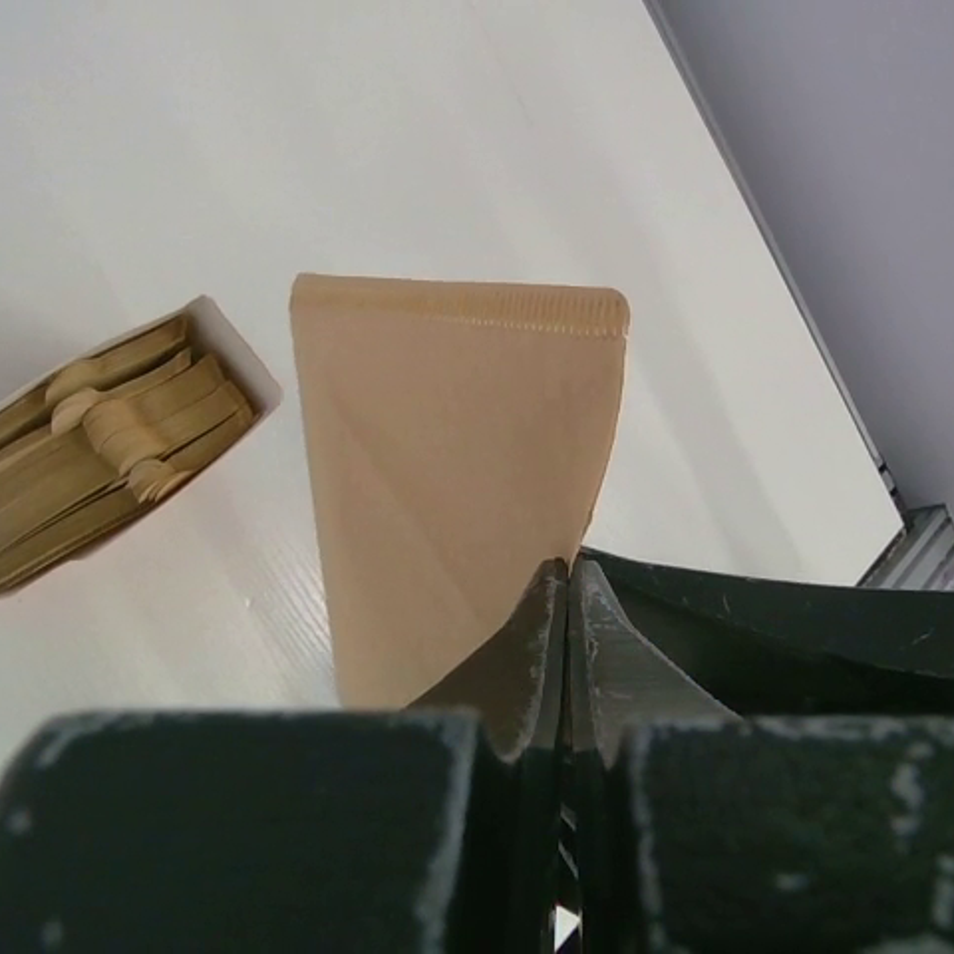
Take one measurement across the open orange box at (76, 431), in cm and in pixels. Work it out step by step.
Physical span ≈ 6.4 cm
Edge pixels: (42, 378), (134, 520)
Span in the image = √((134 - 42)² + (520 - 378)²) = 169 px
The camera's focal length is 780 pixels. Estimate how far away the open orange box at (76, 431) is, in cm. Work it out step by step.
Depth = focal length × physical span / span in the image = 780 × 6.4 / 169 = 29.5 cm
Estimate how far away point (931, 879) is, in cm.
3.0
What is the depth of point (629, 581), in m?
0.186
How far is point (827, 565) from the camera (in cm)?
73.7
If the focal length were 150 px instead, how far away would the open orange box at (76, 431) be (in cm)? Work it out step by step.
Depth = focal length × physical span / span in the image = 150 × 6.4 / 169 = 5.7 cm
